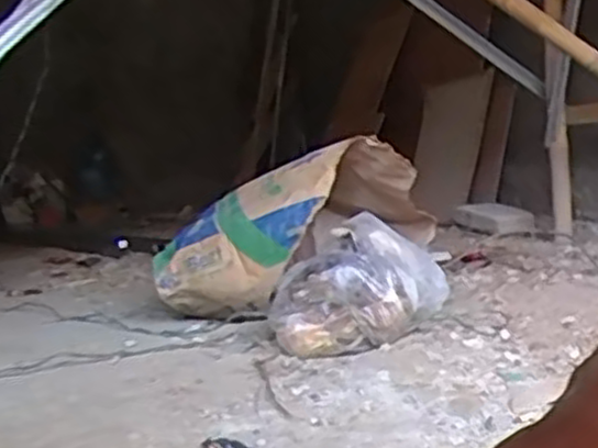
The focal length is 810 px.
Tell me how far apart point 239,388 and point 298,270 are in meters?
0.31

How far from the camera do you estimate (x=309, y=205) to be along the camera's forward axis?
5.185 ft

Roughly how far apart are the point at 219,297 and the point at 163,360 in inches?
11.50

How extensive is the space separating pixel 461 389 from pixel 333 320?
294 mm

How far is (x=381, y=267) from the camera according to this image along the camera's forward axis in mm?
1449

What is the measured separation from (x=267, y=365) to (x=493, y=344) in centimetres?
37.9

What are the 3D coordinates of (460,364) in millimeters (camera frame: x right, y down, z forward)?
(247, 215, 1248)

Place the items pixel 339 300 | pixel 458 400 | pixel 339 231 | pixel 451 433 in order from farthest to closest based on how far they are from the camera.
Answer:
pixel 339 231
pixel 339 300
pixel 458 400
pixel 451 433

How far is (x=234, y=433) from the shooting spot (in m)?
1.00

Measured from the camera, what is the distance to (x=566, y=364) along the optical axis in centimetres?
122.9

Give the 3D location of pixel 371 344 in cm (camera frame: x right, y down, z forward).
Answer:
(12.1, 20.3, 137.2)

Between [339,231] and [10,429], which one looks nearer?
[10,429]

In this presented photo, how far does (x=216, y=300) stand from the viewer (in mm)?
1723

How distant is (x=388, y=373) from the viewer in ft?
3.98

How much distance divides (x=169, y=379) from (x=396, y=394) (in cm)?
38.7

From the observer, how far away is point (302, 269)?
57.24 inches

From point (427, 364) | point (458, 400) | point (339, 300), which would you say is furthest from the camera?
point (339, 300)

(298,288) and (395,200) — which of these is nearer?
(298,288)

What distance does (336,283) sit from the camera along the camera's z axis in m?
1.42

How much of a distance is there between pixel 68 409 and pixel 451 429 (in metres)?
0.56

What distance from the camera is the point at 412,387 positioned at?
44.94 inches

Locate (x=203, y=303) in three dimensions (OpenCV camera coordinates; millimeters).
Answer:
(-203, 170, 1742)

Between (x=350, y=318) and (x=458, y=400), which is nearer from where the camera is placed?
(x=458, y=400)
